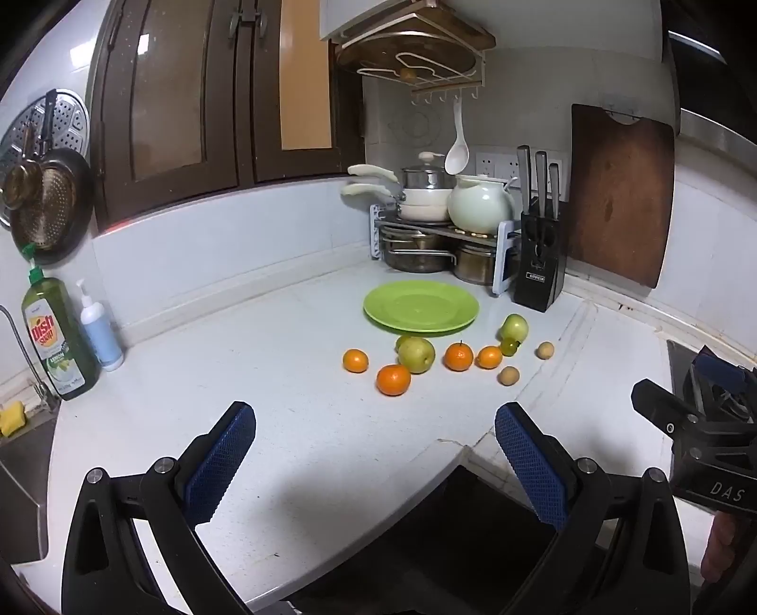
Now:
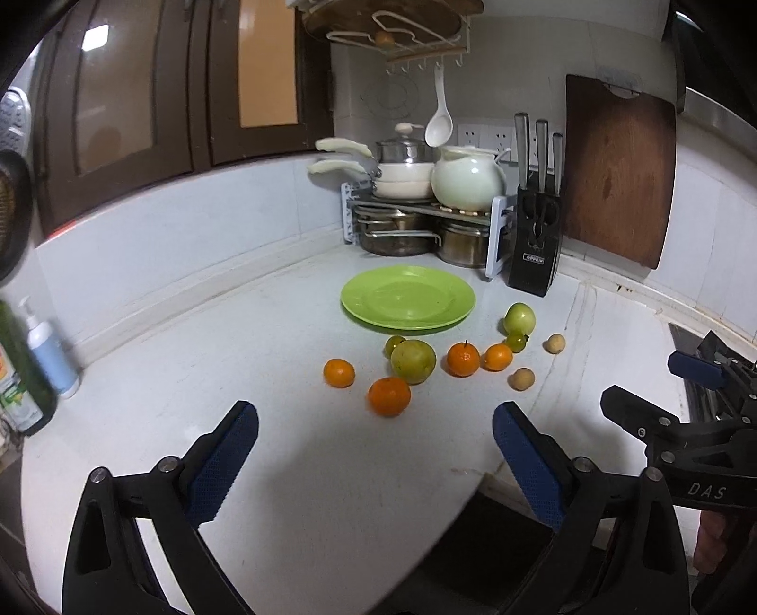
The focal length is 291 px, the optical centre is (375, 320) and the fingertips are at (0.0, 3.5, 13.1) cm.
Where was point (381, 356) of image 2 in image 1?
[392, 352]
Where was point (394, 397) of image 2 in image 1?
[396, 380]
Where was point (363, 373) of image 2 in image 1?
[376, 363]
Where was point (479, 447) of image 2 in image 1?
[463, 425]
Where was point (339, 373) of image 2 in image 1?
[356, 361]
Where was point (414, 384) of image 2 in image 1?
[416, 373]
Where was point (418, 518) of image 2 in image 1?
[404, 474]
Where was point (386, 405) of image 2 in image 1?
[390, 386]
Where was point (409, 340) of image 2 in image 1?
[414, 338]
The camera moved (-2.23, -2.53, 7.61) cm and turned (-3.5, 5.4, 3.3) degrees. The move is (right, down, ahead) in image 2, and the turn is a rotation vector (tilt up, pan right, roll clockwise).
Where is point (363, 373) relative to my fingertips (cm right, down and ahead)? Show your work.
Same point in image 1: (376, 363)
Lens distortion: small
With the camera's turn undone = (376, 363) rotated by (3.5, -5.4, -3.3) degrees = (351, 346)
Shift in y = 346 - 373 = -27 px
Pixels from centre = 346 - 320 = 26 px
Depth = (focal length * move down - pixels from centre * move ahead) / shift = (291 * (-2.53) - 26 * 7.61) / (-27) = (-736.23 - 197.86) / (-27) = -934.09 / (-27) = 34.6 cm
Right of the camera = (x - centre x) * depth / focal length = (363 - 375) * 34.6 / 291 = -1.4 cm
Down from the camera = (y - centre y) * depth / focal length = (373 - 320) * 34.6 / 291 = 6.3 cm
Offset = (right, down, depth) - fingertips = (-1.4, 6.3, 34.6) - (0.0, 3.5, 13.1) = (-1.4, 2.8, 21.5) cm
Would the fingertips close on that exact spot? no
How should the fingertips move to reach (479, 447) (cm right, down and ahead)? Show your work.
Same point in image 1: (463, 425)
Lens distortion: too large to triangulate
Depth ≈ 24.6 cm
Right of the camera ≈ 10.0 cm
Down from the camera ≈ 12.1 cm
Offset = (right, down, depth) - fingertips = (10.0, 12.1, 24.6) - (0.0, 3.5, 13.1) = (10.0, 8.6, 11.5) cm
Would the fingertips close on that exact spot? no
